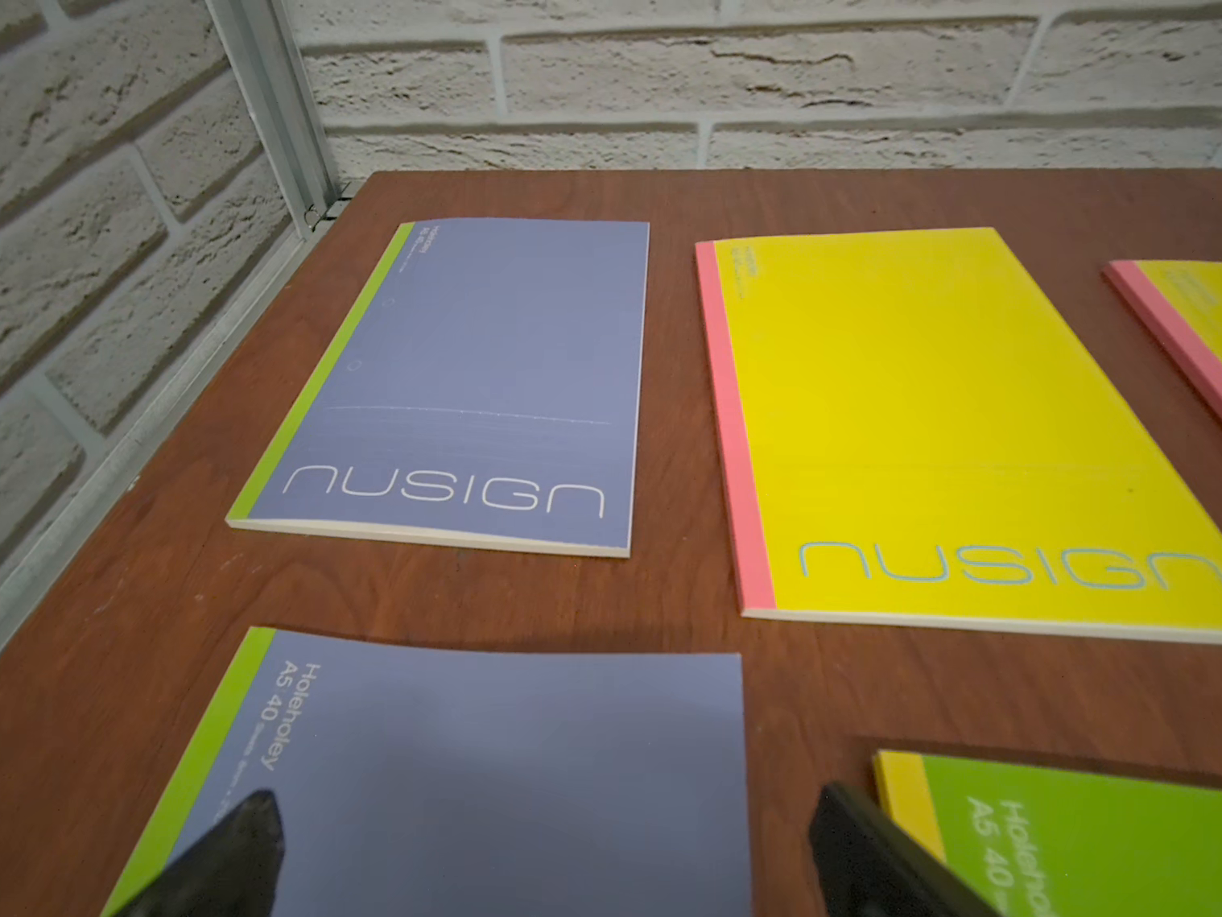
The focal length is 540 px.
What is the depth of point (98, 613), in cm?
19.0
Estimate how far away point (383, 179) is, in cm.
38.6
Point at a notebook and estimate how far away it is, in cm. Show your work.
Pixel: (505, 795)
Opposite edges: (161, 797), (747, 797)
Apparent size = 747 - 161 = 586 px
True size ≈ 16.0 cm
Distance from the camera = focal length × true size / apparent size = 540 × 16.0 / 586 = 14.7 cm
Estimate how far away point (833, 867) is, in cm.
8.7
